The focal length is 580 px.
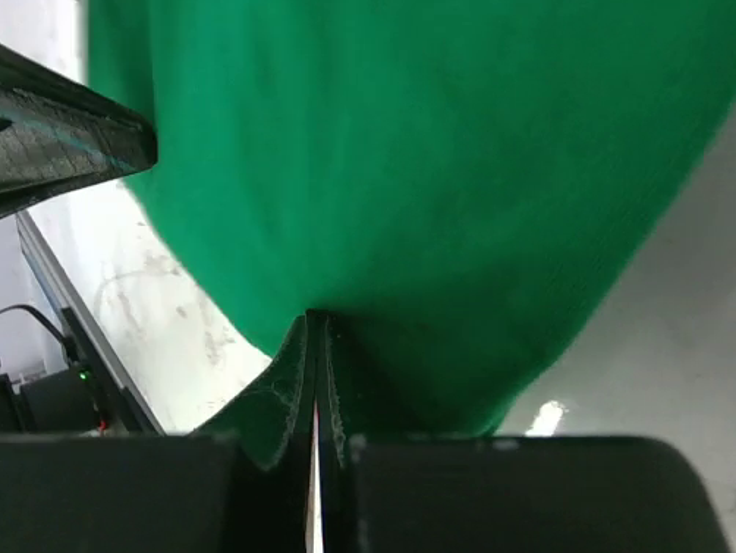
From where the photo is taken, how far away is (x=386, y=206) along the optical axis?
5.71 inches

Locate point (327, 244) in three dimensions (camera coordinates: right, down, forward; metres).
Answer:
(-0.012, -0.009, 0.162)

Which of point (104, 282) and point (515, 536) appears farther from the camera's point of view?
point (104, 282)

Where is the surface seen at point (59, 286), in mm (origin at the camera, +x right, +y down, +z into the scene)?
(-328, 11, 586)

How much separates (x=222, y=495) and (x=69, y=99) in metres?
0.138

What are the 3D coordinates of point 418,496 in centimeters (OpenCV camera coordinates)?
(0.3, 1.2, 3.3)

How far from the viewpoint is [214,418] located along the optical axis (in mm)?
83

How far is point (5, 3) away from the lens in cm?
45.0

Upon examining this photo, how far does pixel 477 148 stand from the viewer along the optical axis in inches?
4.88

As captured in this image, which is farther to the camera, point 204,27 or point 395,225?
point 204,27

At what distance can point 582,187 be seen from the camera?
0.112 meters

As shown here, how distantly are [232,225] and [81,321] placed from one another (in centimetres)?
41.4

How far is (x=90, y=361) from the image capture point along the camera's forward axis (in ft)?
1.679

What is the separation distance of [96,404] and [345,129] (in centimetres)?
44.8

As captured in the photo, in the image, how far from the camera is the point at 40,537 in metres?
0.030

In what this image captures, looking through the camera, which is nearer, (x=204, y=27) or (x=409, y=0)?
(x=409, y=0)

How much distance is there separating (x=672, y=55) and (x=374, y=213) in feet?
0.243

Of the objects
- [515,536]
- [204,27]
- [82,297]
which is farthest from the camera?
[82,297]

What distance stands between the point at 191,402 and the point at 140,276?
0.087 m

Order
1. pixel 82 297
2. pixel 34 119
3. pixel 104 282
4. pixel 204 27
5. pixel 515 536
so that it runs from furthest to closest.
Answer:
pixel 82 297 > pixel 104 282 > pixel 204 27 > pixel 34 119 > pixel 515 536

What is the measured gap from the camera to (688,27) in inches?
3.65

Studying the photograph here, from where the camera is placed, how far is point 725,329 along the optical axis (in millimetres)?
105

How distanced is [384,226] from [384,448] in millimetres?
114
